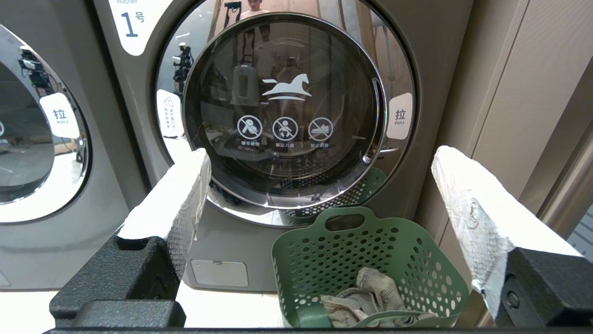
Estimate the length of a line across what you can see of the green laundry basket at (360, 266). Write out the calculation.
True span ≈ 41.0 cm
Opposite edges: (274, 267), (453, 266)
Apparent span = √((453 - 274)² + (267 - 266)²) = 179 px
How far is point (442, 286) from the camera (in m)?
0.702
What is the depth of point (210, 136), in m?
0.648
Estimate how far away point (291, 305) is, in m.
0.841
